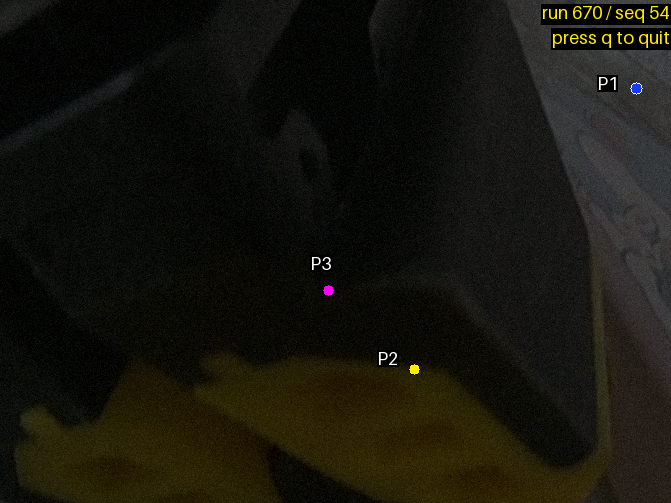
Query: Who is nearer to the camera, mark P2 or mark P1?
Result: Looks like mark P2.
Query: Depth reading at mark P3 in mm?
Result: Around 68 millimeters.
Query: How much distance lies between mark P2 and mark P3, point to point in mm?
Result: Roughly 11 millimeters in a straight line.
